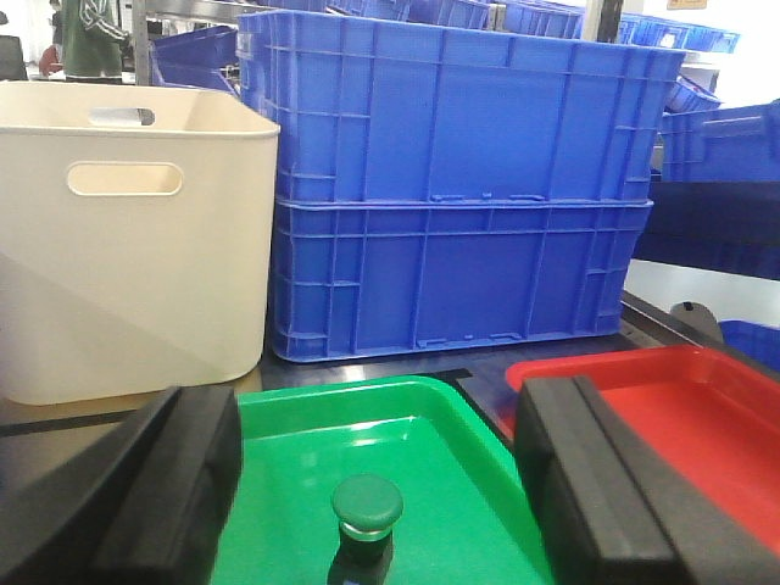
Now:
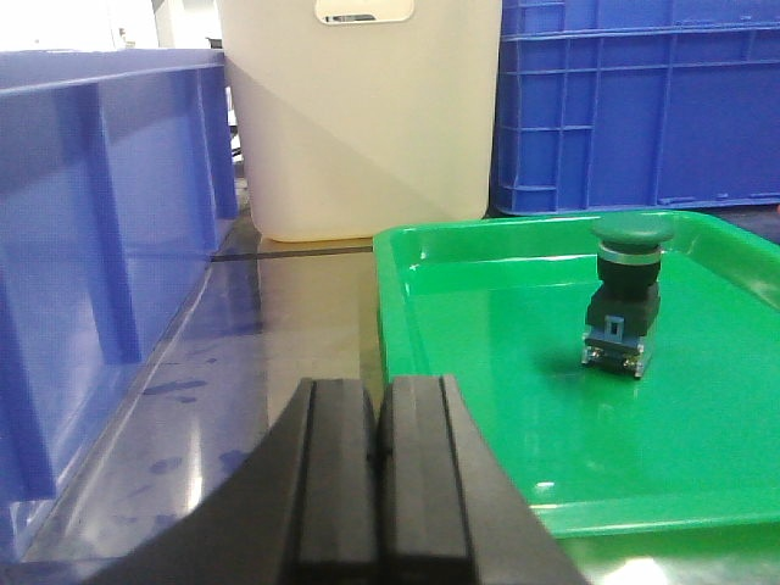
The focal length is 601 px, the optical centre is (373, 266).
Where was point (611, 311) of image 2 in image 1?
[348, 576]
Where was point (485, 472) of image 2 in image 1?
out of view
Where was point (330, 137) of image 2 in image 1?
[88, 304]
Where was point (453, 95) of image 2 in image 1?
[226, 263]
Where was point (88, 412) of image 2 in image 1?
out of view
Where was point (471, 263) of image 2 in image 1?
hidden
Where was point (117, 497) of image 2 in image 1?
out of view
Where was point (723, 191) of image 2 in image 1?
[469, 333]
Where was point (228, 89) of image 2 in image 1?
out of view
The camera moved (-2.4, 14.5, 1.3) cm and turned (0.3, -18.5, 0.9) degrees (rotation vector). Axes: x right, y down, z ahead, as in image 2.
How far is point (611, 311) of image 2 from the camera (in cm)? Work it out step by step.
Same point in image 1: (348, 576)
Lens distortion: small
Without the rotation = (348, 576) rotated by (-0.3, 18.5, -0.9) degrees = (552, 592)
Shift in y = 592 - 311 = 281 px
Pixels from centre = 592 - 266 = 326 px
Depth = (focal length × move down - pixels from centre × move ahead) / shift = (601 × 14.5 - 326 × 1.3) / 281 = (8714.5 - 423.8) / 281 = 8290.7 / 281 = 29.5 cm
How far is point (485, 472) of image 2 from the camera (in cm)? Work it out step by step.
Same point in image 1: out of view, so can't triangulate
Depth by eye ≈ 7.9 cm
